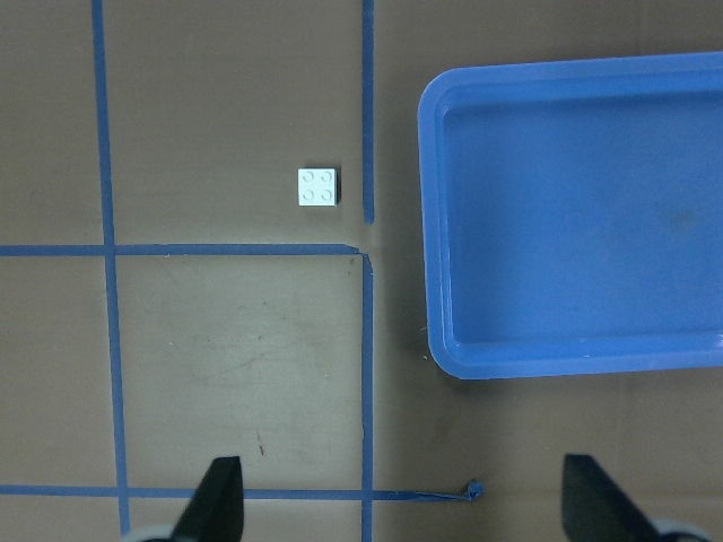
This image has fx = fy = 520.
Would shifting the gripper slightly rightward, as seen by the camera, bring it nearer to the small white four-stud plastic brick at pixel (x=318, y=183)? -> No
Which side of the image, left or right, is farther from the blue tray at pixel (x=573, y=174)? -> Left
